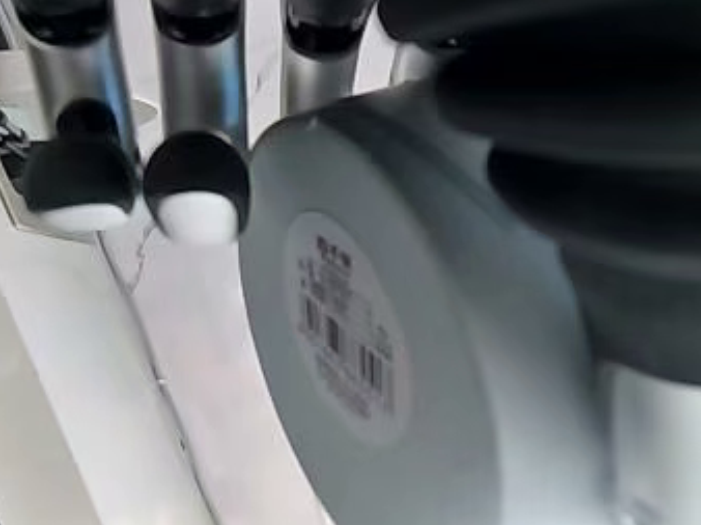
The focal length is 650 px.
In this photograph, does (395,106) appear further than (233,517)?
No

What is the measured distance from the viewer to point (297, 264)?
128 millimetres

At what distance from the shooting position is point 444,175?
8.8 cm

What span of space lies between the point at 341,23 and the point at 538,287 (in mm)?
63

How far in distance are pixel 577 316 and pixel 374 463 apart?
5.9cm

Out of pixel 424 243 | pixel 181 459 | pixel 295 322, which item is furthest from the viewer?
pixel 181 459

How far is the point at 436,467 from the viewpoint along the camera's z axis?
102 mm

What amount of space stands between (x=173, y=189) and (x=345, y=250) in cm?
3.5

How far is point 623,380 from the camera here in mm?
73

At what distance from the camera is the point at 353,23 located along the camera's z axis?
12.0 cm

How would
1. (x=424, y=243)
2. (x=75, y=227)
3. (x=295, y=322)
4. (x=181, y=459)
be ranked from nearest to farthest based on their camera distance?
(x=424, y=243), (x=75, y=227), (x=295, y=322), (x=181, y=459)

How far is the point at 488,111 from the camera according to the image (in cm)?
6.2

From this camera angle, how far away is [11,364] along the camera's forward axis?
261 millimetres

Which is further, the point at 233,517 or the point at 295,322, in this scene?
the point at 233,517

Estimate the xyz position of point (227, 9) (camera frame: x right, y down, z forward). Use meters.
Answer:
(-0.021, -0.044, 0.113)

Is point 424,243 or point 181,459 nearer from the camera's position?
point 424,243

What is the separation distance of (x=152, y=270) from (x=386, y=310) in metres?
0.75

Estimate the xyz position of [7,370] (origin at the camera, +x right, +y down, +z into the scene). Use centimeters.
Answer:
(-14.4, 4.5, 26.0)

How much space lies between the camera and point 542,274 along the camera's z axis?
8.3cm

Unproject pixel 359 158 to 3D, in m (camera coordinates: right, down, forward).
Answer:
(0.001, -0.016, 0.098)

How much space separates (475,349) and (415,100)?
0.127 ft

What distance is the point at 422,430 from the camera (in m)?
0.10
